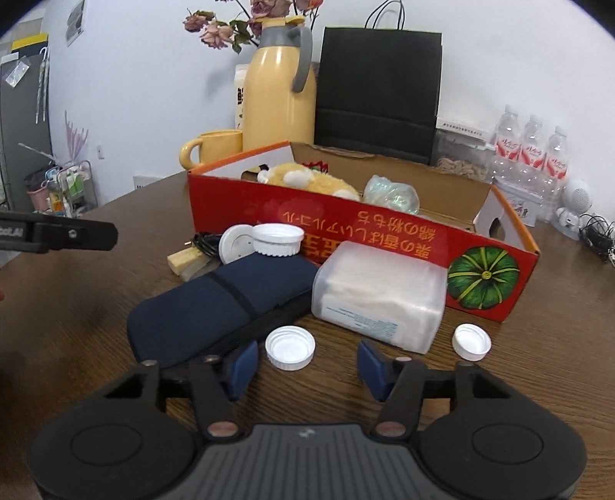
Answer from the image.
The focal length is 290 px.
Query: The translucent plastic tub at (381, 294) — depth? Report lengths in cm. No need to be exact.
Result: 17 cm
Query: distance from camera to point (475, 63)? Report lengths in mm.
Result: 405 mm
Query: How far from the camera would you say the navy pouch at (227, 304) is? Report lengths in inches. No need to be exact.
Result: 7 in
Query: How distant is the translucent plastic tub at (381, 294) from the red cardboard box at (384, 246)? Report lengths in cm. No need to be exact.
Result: 6 cm
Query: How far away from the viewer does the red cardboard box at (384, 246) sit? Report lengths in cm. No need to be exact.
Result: 21 cm
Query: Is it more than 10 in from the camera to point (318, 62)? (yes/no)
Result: Yes
